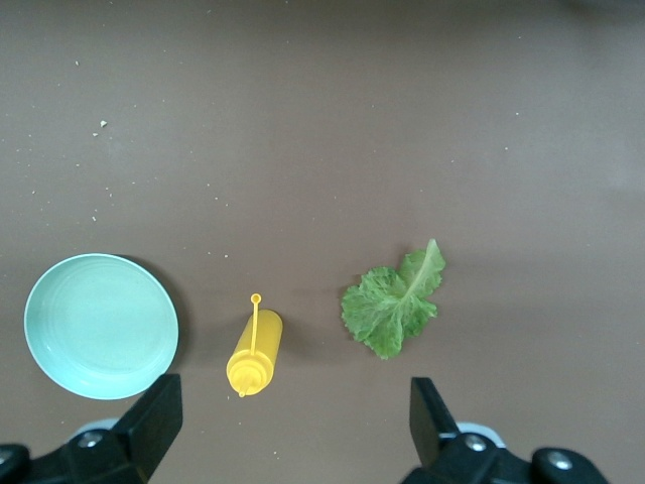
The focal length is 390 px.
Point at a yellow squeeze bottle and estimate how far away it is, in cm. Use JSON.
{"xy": [252, 363], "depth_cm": 38.6}
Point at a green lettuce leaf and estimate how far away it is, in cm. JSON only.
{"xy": [388, 310], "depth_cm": 52.0}
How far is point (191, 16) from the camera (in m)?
0.479
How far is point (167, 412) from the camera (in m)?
0.137
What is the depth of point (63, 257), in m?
0.515
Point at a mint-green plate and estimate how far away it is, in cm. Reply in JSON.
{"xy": [102, 330], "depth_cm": 52.5}
